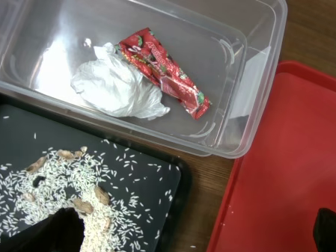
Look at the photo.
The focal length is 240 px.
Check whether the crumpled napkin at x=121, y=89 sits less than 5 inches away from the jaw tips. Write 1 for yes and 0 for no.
0

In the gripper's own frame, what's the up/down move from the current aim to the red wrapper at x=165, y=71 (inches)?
0.3 inches up

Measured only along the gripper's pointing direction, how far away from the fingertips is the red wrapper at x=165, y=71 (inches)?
9.8 inches

